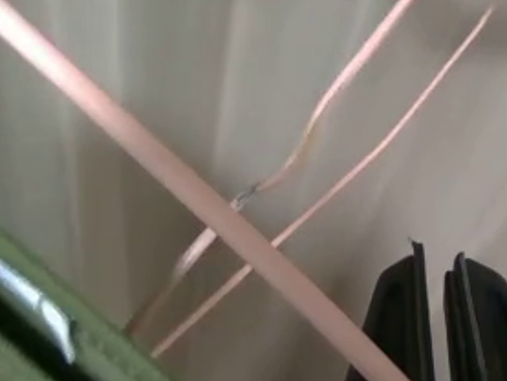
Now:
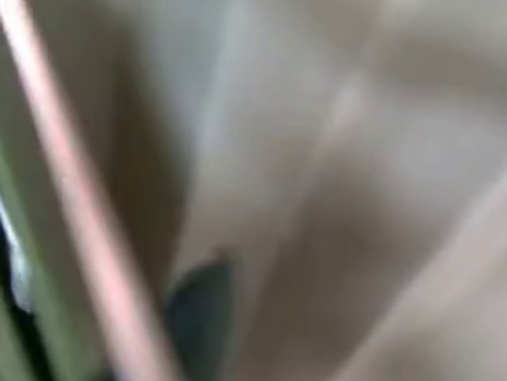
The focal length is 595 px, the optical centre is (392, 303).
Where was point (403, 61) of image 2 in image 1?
out of view
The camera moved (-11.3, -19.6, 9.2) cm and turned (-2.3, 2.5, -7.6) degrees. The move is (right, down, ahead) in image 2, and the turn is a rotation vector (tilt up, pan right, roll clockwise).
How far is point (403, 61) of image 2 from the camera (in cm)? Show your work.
In image 1: out of view, so can't triangulate
Depth by eye ≈ 40.4 cm
